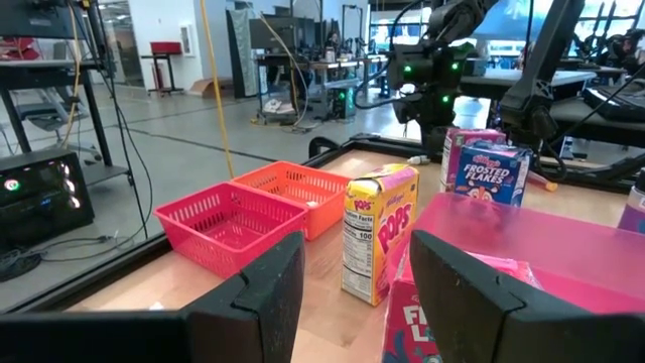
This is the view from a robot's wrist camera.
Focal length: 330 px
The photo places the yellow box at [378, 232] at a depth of 28.9 centimeters.
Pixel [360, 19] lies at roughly 421.5 centimeters from the camera.
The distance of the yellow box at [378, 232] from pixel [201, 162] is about 304.8 centimeters.
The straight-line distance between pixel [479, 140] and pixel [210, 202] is 36.5 centimeters.
